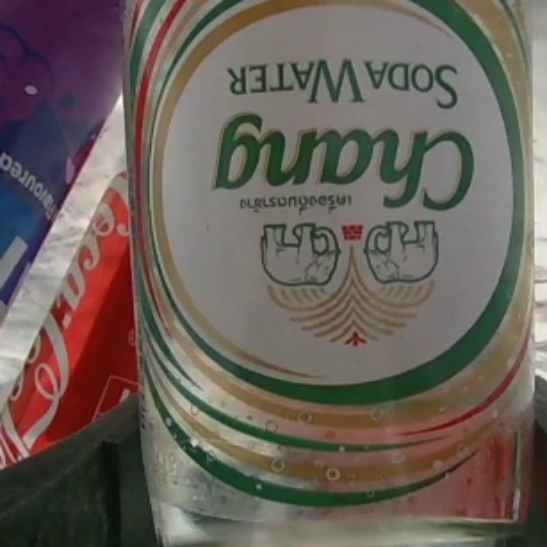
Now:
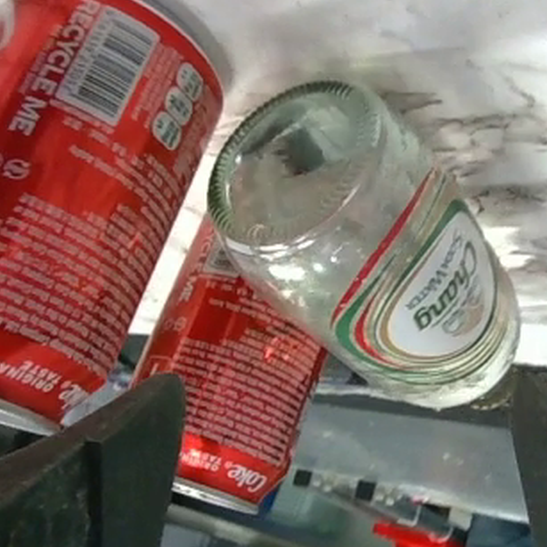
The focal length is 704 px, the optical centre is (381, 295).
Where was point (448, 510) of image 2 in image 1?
hidden
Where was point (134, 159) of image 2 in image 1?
hidden
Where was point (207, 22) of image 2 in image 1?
hidden
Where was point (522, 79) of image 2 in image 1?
hidden
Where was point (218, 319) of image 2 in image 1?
hidden
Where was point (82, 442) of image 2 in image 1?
on the gripper
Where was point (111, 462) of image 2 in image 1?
on the gripper
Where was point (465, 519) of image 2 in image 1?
out of view
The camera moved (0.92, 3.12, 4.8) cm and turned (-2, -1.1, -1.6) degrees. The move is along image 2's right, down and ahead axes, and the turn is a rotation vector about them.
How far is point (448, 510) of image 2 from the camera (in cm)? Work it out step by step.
Match in image 1: hidden, so can't triangulate
Depth by eye ≈ 111.4 cm
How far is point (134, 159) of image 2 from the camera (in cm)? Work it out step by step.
Match in image 1: hidden, so can't triangulate
Depth by eye ≈ 17.7 cm
